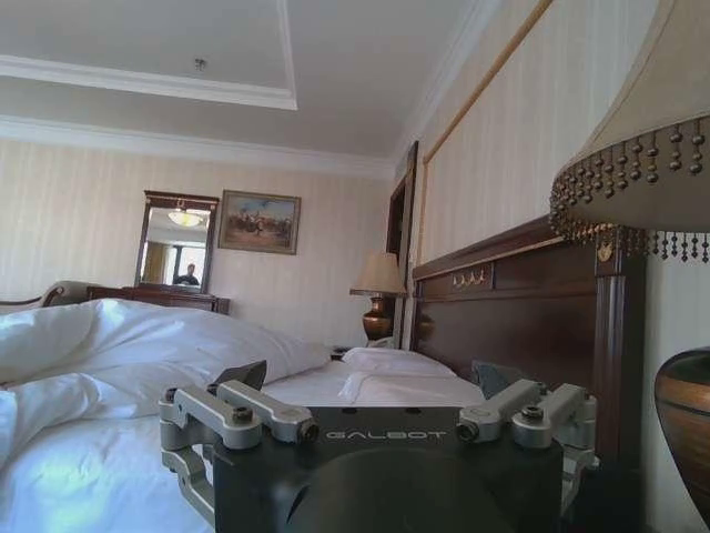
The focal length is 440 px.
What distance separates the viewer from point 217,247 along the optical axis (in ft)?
14.479

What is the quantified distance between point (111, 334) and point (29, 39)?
3.135 metres

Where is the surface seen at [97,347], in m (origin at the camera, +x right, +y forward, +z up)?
(-0.679, 1.158, -0.207)

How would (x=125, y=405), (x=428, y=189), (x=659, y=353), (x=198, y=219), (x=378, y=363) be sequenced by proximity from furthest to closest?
(x=198, y=219)
(x=428, y=189)
(x=378, y=363)
(x=125, y=405)
(x=659, y=353)

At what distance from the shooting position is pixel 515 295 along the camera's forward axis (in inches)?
54.18

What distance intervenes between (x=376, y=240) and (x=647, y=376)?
12.282 ft

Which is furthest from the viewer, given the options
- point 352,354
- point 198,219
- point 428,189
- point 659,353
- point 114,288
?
point 198,219

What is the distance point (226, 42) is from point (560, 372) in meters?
2.929

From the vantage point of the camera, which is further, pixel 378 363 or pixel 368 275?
pixel 368 275

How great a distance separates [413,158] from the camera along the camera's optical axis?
3.475 metres

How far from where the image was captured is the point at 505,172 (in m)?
1.650

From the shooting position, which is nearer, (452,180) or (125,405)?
(125,405)

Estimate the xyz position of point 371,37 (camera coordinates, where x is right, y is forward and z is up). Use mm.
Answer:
(127, 2587, 1394)

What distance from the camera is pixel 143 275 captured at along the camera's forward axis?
169.08 inches

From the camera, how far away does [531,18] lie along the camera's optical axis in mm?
1520

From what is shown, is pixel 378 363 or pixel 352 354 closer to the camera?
pixel 378 363

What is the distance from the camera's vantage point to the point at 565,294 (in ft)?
3.619

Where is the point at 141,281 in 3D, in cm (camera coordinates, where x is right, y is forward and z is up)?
(-206.7, 428.9, -11.6)

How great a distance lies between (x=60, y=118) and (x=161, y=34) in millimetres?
2056

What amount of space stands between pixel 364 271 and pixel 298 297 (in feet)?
4.703

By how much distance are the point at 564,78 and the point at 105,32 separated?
9.945 ft

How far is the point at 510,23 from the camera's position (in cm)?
173.9

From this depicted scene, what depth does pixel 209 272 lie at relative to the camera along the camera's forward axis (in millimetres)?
4379
